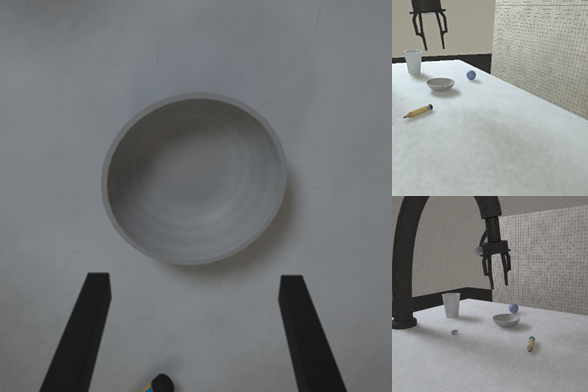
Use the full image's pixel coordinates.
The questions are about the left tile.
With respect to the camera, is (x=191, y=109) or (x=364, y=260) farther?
(x=364, y=260)

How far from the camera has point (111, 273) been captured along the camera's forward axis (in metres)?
0.286

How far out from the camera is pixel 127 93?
0.787 feet

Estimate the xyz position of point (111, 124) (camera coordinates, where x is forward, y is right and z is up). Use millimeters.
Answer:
(246, -46, 38)

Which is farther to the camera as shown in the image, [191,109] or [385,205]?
[385,205]

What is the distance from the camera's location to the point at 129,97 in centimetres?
24.1

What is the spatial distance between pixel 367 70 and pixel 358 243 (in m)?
0.112

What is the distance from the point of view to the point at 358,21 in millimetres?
242

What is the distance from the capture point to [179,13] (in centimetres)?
22.7

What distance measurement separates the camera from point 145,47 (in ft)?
0.760

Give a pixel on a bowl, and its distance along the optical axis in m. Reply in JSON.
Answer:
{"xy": [193, 178], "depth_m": 0.262}

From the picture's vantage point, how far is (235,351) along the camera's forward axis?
0.328 meters

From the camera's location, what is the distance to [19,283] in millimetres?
279

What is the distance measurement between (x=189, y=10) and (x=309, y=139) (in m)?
0.099

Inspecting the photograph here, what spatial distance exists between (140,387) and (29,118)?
20.6 centimetres

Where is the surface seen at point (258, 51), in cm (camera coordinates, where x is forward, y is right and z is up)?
(24.1, 3.3, 7.6)

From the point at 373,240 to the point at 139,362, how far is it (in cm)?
18.0
